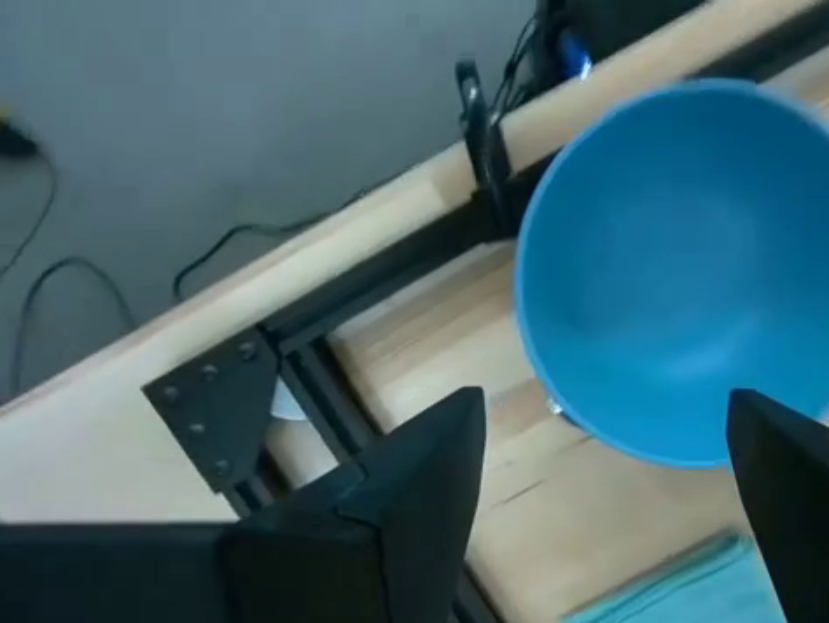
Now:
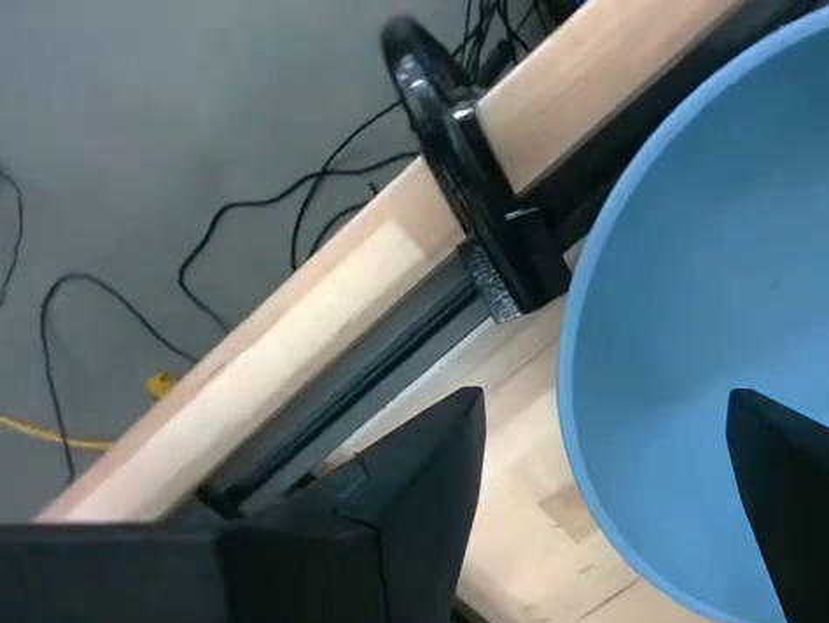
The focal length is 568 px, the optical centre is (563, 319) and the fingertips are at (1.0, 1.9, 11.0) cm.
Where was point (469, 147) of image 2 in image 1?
[495, 133]
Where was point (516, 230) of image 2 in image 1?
[509, 190]
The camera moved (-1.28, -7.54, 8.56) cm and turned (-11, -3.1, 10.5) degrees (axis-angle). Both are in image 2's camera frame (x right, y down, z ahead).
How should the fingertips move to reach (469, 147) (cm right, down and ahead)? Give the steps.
In image 1: (495, 133)
Lens distortion: small
With the camera's turn undone = (495, 133) rotated by (11, 3.1, -10.5) degrees = (476, 19)
Shift in y = 19 - 147 = -128 px
Pixels from centre = 19 - 319 = -300 px
Depth = (focal length · move down - pixels from centre · move ahead) / shift = (568 · (-7.54) - (-300) · 8.56) / (-128) = (-4282.72 - (-2568)) / (-128) = -1714.72 / (-128) = 13.4 cm
Right of the camera = (x - centre x) · depth / focal length = (469 - 563) · 13.4 / 568 = -2.2 cm
Down from the camera = (y - centre y) · depth / focal length = (147 - 319) · 13.4 / 568 = -4.1 cm
From the fingertips = (right, down, depth) - fingertips = (-2.2, -4.1, 13.4) - (1.0, 1.9, 11.0) = (-3.2, -6.0, 2.4) cm
Between the fingers? no
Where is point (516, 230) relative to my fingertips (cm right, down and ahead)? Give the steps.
In image 1: (509, 190)
Lens distortion: small
With the camera's turn undone = (509, 190) rotated by (11, 3.1, -10.5) degrees = (503, 80)
Shift in y = 80 - 230 = -150 px
Pixels from centre = 80 - 319 = -239 px
Depth = (focal length · move down - pixels from centre · move ahead) / shift = (568 · (-7.54) - (-239) · 8.56) / (-150) = (-4282.72 - (-2045.84)) / (-150) = -2236.88 / (-150) = 14.9 cm
Right of the camera = (x - centre x) · depth / focal length = (516 - 563) · 14.9 / 568 = -1.2 cm
Down from the camera = (y - centre y) · depth / focal length = (230 - 319) · 14.9 / 568 = -2.3 cm
From the fingertips = (right, down, depth) - fingertips = (-1.2, -2.3, 14.9) - (1.0, 1.9, 11.0) = (-2.2, -4.2, 3.9) cm
Between the fingers? no
